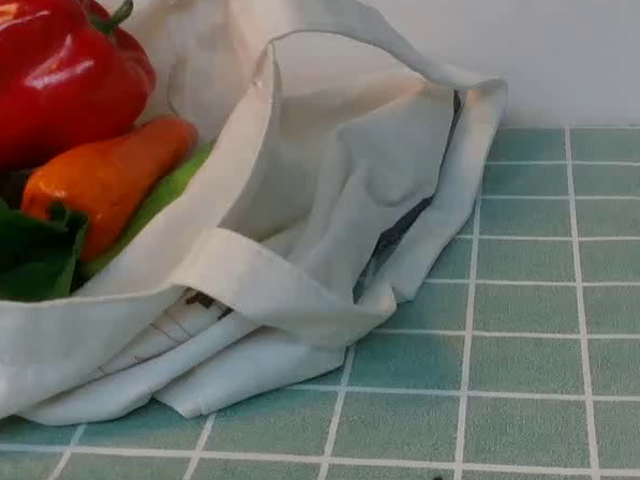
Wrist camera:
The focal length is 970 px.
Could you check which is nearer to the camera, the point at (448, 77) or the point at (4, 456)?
The point at (4, 456) is nearer.
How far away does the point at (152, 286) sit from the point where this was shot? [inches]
I'd say 14.7 inches.
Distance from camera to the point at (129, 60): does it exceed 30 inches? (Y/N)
N
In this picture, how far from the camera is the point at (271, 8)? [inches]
It's about 15.0 inches away.
